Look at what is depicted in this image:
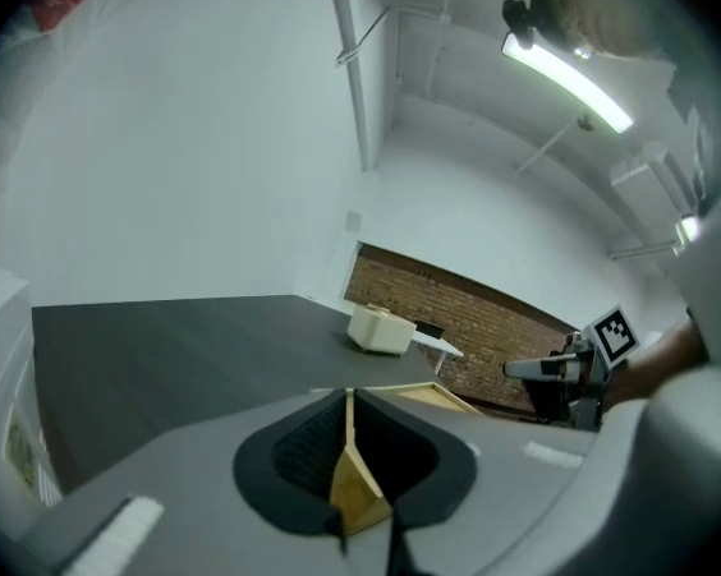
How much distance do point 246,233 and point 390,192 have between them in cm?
174.9

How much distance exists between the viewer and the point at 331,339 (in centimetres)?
59.8

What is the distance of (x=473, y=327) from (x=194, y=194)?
2.450 metres

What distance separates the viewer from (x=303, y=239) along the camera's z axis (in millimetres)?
1098

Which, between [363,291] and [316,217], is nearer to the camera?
[316,217]

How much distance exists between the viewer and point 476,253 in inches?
74.80

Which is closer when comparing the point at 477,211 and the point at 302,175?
the point at 302,175

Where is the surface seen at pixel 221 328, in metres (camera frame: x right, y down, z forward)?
(-0.308, 0.088, 0.365)

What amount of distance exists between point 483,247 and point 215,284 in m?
2.291

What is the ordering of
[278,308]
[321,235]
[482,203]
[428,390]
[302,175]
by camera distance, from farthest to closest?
[482,203] > [321,235] > [302,175] > [278,308] > [428,390]

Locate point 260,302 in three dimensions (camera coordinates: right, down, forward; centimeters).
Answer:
(-40.2, 5.3, 71.6)

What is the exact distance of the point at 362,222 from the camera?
1.965 m

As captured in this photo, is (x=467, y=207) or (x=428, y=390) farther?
(x=467, y=207)

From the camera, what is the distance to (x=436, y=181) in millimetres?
1939

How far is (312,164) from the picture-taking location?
0.885m

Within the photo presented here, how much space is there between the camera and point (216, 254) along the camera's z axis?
51.1 cm

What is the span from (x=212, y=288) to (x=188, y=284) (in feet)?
0.334

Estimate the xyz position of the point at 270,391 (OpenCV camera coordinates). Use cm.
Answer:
(-13.2, 15.2, 24.5)

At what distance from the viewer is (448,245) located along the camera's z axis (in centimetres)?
192.5

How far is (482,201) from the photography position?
6.224ft

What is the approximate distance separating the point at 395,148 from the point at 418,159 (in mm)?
288

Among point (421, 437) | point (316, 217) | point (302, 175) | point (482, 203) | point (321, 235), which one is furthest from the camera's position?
point (482, 203)

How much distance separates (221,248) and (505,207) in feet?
8.583
